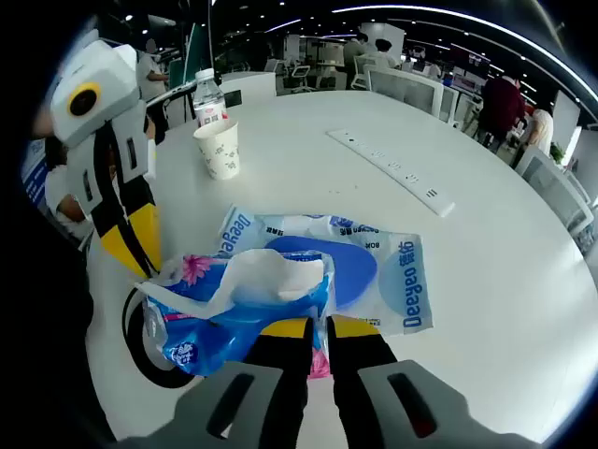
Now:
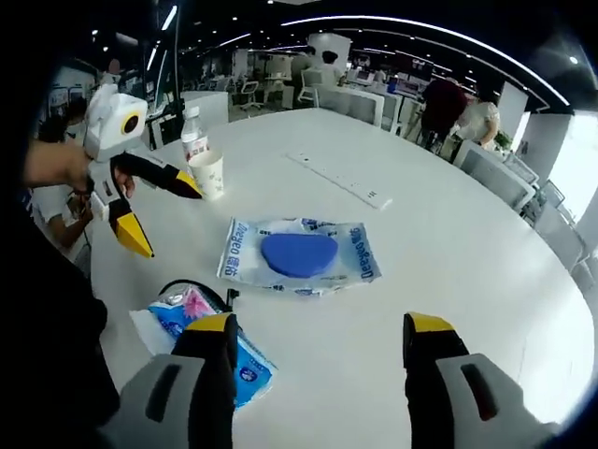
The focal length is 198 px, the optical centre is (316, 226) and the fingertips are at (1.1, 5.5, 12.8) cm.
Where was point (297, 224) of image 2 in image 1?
[323, 223]
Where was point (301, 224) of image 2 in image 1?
[329, 224]
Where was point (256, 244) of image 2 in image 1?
[258, 248]
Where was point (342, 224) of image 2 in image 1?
[389, 232]
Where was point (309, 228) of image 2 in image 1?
[340, 232]
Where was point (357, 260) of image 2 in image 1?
[402, 295]
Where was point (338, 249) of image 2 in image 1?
[378, 272]
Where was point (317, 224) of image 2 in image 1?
[352, 228]
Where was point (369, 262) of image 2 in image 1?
[419, 302]
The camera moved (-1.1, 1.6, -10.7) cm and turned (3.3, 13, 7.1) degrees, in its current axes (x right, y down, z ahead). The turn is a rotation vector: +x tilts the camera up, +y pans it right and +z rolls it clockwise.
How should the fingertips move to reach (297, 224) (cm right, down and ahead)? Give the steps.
Same point in image 1: (323, 223)
Lens distortion: small
With the camera's turn undone = (323, 223) rotated by (-3.3, -13, -7.1) degrees = (278, 236)
Disparity in x = 278 − 297 = -19 px
Pixels from centre = 278 − 316 = -38 px
Depth = (focal length × move right − pixels from centre × move ahead) / disparity = (198 × (-1.1) − (-38) × (-10.7)) / (-19) = (-217.8 − 406.6) / (-19) = -624.4 / (-19) = 32.9 cm
Right of the camera ≈ -3.1 cm
Down from the camera ≈ -0.5 cm
From the fingertips = (right, down, depth) − fingertips = (-3.1, -0.5, 32.9) − (1.1, 5.5, 12.8) = (-4.2, -6.0, 20.1) cm
Between the fingers? no
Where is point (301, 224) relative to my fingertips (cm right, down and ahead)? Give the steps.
Same point in image 1: (329, 224)
Lens distortion: small
With the camera's turn undone = (329, 224) rotated by (-3.3, -13, -7.1) degrees = (284, 237)
Disparity in x = 284 − 301 = -17 px
Pixels from centre = 284 − 316 = -32 px
Depth = (focal length × move right − pixels from centre × move ahead) / disparity = (198 × (-1.1) − (-32) × (-10.7)) / (-17) = (-217.8 − 342.4) / (-17) = -560.2 / (-17) = 33.0 cm
Right of the camera ≈ -2.4 cm
Down from the camera ≈ -0.5 cm
From the fingertips = (right, down, depth) − fingertips = (-2.4, -0.5, 33.0) − (1.1, 5.5, 12.8) = (-3.5, -6.0, 20.2) cm
Between the fingers? no
